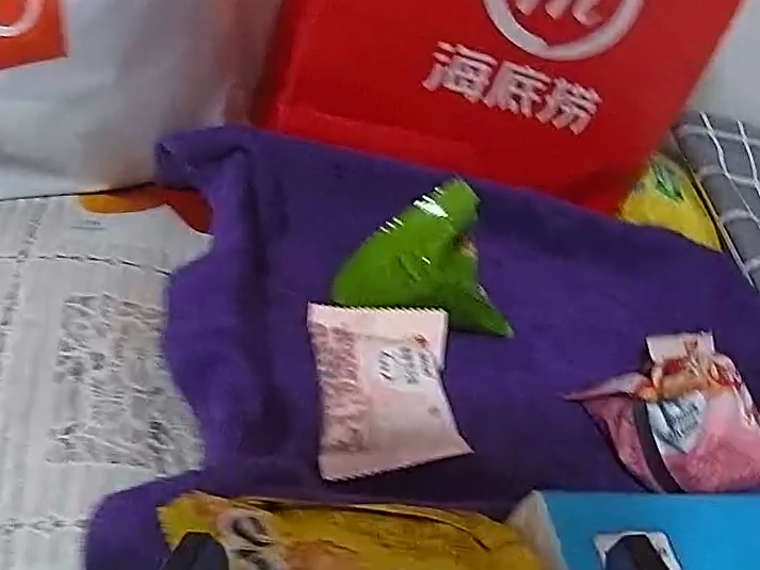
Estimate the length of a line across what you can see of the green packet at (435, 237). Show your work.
Real size ≈ 5.1 cm
Edges: (423, 307), (446, 183)
Size in pixels = √((446 - 423)² + (307 - 183)²) = 126 px
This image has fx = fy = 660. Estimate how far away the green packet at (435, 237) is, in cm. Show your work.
Depth = focal length · real size / size in pixels = 660 · 5.1 / 126 = 26.7 cm
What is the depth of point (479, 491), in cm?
23.2
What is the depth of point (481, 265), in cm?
34.5
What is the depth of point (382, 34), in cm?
28.0
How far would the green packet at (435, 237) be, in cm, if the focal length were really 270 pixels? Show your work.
Depth = focal length · real size / size in pixels = 270 · 5.1 / 126 = 10.9 cm
